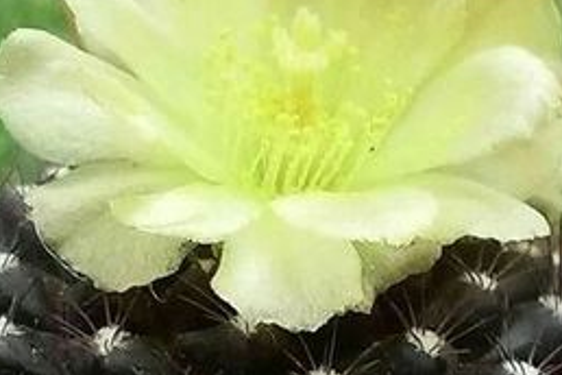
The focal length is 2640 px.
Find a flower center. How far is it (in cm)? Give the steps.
Pixel: (299, 107)
Edges: (253, 35), (345, 182)
Apparent size = √((345 − 253)² + (182 − 35)²) = 173 px
True size ≈ 1.3 cm
Depth = focal length × true size / apparent size = 2640 × 1.3 / 173 = 19.8 cm
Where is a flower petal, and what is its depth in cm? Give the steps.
Pixel: (469, 112)
Edges: (364, 171), (550, 70)
Apparent size = √((550 − 364)² + (171 − 70)²) = 212 px
True size ≈ 1.5 cm
Depth = focal length × true size / apparent size = 2640 × 1.5 / 212 = 18.7 cm
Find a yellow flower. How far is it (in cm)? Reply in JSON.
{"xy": [299, 97], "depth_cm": 20.0}
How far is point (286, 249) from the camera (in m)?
0.190
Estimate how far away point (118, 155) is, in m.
0.193
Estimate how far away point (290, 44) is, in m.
0.200
